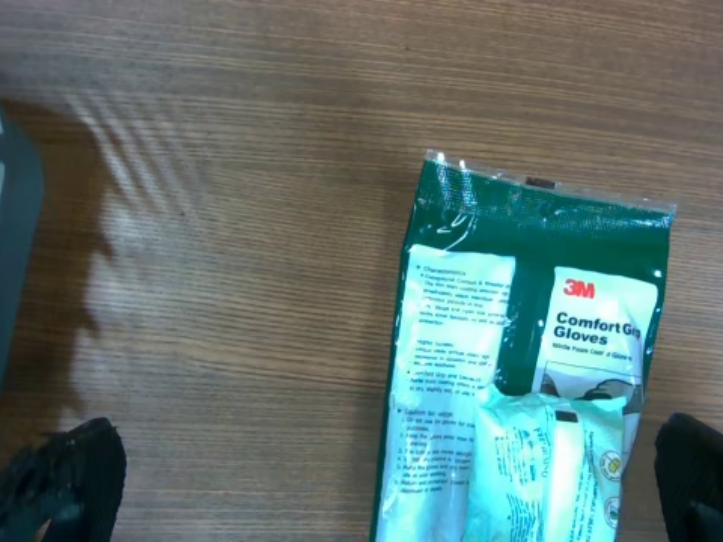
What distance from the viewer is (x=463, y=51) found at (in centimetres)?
25.3

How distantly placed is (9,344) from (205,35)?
173 mm

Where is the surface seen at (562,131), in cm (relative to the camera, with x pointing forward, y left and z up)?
(25.2, -10.7, 7.4)

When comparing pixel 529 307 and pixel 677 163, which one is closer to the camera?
pixel 529 307

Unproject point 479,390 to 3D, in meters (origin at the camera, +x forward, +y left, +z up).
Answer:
(0.229, -0.056, -0.057)

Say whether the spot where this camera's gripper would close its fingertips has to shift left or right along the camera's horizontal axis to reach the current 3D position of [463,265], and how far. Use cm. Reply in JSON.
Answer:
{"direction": "right", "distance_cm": 4.1}

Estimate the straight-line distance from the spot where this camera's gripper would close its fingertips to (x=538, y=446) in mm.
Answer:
130

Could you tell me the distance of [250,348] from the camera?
0.24 m

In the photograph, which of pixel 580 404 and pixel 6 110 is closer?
pixel 580 404

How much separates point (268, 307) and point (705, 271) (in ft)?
0.77

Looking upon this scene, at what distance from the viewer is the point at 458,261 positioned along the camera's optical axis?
229 mm

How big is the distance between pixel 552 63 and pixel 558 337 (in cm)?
14.6

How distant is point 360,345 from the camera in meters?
0.24

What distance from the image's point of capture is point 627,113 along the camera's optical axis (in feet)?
0.83

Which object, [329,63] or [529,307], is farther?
[329,63]

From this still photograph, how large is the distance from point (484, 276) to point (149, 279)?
0.523 ft

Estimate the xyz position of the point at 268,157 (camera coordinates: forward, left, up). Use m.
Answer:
(0.247, 0.045, 0.056)

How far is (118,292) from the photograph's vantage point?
241 millimetres

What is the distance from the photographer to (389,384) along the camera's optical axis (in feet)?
0.75

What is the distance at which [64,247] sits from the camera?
0.792 ft

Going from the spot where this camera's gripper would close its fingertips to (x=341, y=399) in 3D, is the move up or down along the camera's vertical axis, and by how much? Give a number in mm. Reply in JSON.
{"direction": "down", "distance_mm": 29}

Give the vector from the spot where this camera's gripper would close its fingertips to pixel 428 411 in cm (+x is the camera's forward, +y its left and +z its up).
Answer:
(13.1, -2.4, -3.2)

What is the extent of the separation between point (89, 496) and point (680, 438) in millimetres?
98

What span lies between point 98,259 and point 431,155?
0.17 m

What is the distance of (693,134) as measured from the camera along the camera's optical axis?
0.25 metres
